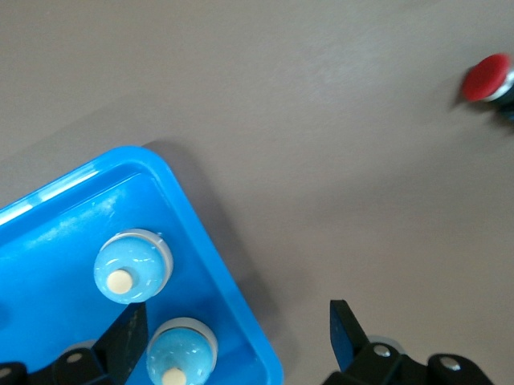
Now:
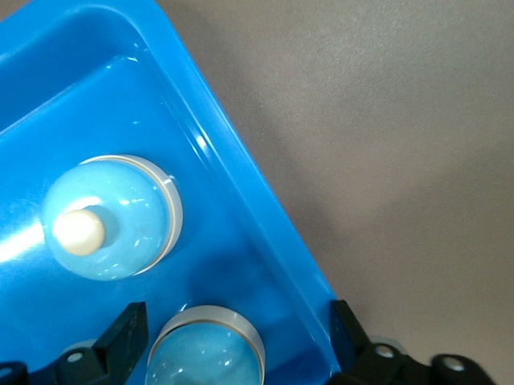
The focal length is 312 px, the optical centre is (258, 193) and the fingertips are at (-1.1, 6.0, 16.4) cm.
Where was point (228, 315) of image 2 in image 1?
[197, 324]
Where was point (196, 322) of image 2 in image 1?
[178, 328]
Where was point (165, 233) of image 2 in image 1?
[164, 276]
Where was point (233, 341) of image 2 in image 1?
[199, 340]
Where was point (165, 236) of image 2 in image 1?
[163, 277]
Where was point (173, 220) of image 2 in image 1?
[168, 267]
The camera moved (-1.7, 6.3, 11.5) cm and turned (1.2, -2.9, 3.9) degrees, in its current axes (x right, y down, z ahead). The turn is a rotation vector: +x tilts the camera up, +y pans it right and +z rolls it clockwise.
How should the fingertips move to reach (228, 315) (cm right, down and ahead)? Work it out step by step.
Match in image 1: (197, 324)
Lens distortion: small, but there's too little parallax to triangulate reliably
Estimated depth ≈ 16.8 cm
Right of the camera = (x - centre x) · depth / focal length = (228 - 258) · 16.8 / 312 = -1.6 cm
Down from the camera = (y - centre y) · depth / focal length = (315 - 193) · 16.8 / 312 = 6.6 cm
From the fingertips = (right, down, depth) - fingertips = (-1.6, 6.6, 16.8) - (-1.1, 6.0, 16.4) = (-0.5, 0.6, 0.4) cm
Is that point where the fingertips would close? yes
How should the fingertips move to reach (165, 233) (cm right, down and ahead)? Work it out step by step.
Match in image 1: (164, 276)
Lens distortion: small
Corrected for the turn = (164, 276) rotated by (-1.2, 2.9, -3.9) degrees = (186, 288)
Disparity in y = 288 - 233 = 55 px
Pixels from centre = 288 - 193 = 95 px
Depth = (focal length · move down - pixels from centre · move ahead) / disparity = (312 · 6.3 - 95 · 11.5) / 55 = (1965.6 - 1092.5) / 55 = 873.1 / 55 = 15.9 cm
Right of the camera = (x - centre x) · depth / focal length = (165 - 258) · 15.9 / 312 = -4.7 cm
Down from the camera = (y - centre y) · depth / focal length = (233 - 193) · 15.9 / 312 = 2.0 cm
From the fingertips = (right, down, depth) - fingertips = (-4.7, 2.0, 15.9) - (-1.1, 6.0, 16.4) = (-3.6, -4.0, -0.5) cm
Is that point where the fingertips would close? no
